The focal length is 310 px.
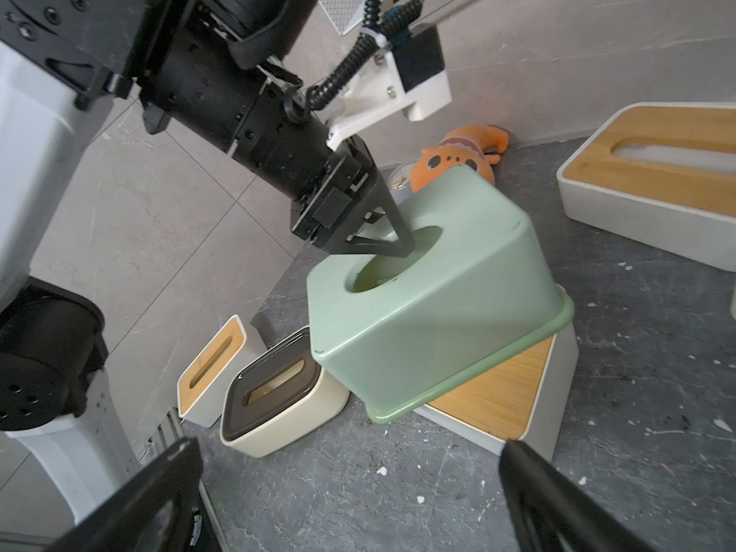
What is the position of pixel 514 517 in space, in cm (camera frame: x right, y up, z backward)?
(4.1, -6.4, -9.0)

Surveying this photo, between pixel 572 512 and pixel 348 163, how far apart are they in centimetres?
17.6

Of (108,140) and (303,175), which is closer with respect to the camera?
(303,175)

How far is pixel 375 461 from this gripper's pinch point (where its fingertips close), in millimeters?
307

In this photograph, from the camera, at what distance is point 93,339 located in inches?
10.08

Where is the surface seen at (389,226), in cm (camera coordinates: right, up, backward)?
(1.5, 3.5, -23.4)

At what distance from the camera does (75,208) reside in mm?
540

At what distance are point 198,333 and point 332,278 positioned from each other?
586 mm

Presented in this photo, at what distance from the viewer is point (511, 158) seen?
20.99 inches

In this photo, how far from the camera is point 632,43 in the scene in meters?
0.391

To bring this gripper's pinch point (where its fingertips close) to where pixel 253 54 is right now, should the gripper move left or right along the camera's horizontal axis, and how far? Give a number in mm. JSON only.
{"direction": "left", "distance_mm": 61}

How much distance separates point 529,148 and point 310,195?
1.506 feet

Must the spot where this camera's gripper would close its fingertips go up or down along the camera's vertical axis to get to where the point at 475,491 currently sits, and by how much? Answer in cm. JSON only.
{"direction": "down", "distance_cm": 13.7}

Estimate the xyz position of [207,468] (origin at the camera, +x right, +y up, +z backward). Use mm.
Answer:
(-273, -304, -511)

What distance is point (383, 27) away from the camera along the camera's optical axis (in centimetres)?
18.0

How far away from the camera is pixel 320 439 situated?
421mm

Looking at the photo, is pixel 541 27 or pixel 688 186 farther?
pixel 541 27

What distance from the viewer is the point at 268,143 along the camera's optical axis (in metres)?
0.194

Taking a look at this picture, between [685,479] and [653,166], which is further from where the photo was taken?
[653,166]

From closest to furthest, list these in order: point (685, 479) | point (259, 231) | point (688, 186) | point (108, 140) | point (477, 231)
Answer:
point (477, 231), point (685, 479), point (688, 186), point (108, 140), point (259, 231)

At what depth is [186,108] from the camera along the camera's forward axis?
176mm

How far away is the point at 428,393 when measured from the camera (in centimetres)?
22.8

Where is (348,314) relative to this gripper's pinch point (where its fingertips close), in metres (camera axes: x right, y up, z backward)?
(-0.011, 0.025, -0.126)

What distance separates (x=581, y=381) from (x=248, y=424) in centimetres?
39.3

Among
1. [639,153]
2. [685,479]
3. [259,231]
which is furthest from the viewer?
[259,231]

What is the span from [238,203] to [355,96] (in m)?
0.605

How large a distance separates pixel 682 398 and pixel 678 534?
0.091 meters
